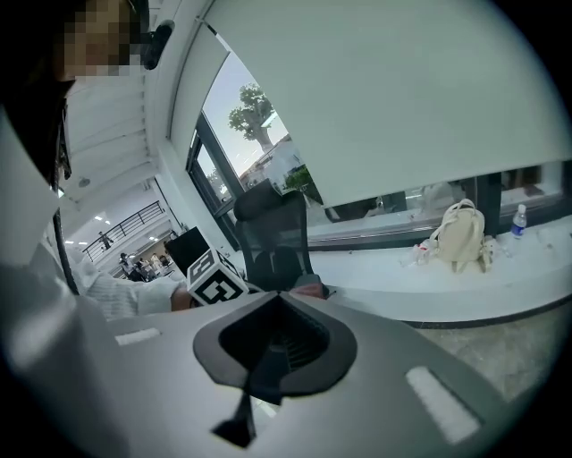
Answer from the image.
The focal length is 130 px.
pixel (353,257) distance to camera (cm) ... 79
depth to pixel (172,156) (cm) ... 163
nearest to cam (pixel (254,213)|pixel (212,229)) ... pixel (254,213)
